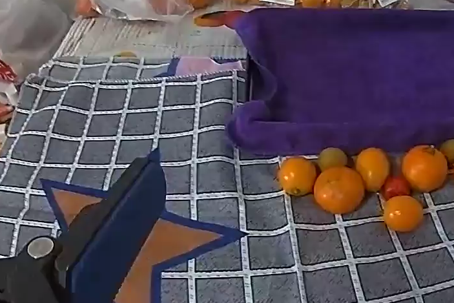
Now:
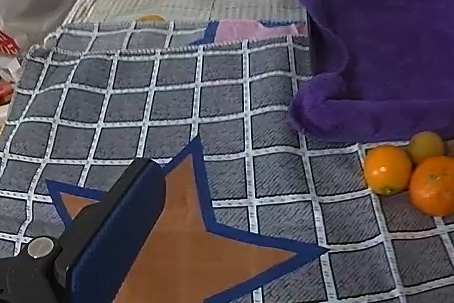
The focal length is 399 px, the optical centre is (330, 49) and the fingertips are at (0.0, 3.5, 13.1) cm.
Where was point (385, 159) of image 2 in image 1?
[293, 167]
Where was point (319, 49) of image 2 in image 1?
[256, 81]
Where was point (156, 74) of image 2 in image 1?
[128, 100]
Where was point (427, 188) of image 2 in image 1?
[325, 190]
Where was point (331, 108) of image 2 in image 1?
[256, 128]
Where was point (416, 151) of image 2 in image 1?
[322, 162]
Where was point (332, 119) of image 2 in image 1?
[257, 137]
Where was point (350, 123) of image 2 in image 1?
[271, 139]
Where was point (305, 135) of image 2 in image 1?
[238, 149]
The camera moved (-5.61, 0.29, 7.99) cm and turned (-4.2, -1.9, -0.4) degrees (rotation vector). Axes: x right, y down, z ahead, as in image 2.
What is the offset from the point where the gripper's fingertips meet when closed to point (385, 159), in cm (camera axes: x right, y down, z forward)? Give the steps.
Match in image 1: (293, 167)
Lens distortion: small
Without the rotation = (293, 167) rotated by (4.2, 1.9, 0.4) degrees = (306, 135)
Parallax in x = 306 - 385 = -79 px
Pixels from centre = 306 - 330 = -24 px
Depth = (focal length · move right - pixels from centre · move ahead) / parallax = (399 · (-5.61) - (-24) · 7.99) / (-79) = (-2238.39 - (-191.76)) / (-79) = -2046.63 / (-79) = 25.9 cm
Right of the camera ≈ 3.7 cm
Down from the camera ≈ 7.4 cm
Offset = (right, down, depth) - fingertips = (3.7, 7.4, 25.9) - (0.0, 3.5, 13.1) = (3.7, 3.9, 12.8) cm
Would closing now pinch that exact spot? no
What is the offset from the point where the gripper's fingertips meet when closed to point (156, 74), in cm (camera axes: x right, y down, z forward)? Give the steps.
Match in image 1: (128, 100)
Lens distortion: too large to triangulate
Estimated depth ≈ 33.0 cm
Right of the camera ≈ -15.5 cm
Down from the camera ≈ 2.2 cm
Offset = (right, down, depth) - fingertips = (-15.5, 2.2, 33.0) - (0.0, 3.5, 13.1) = (-15.5, -1.3, 19.9) cm
Would closing now pinch that exact spot? no
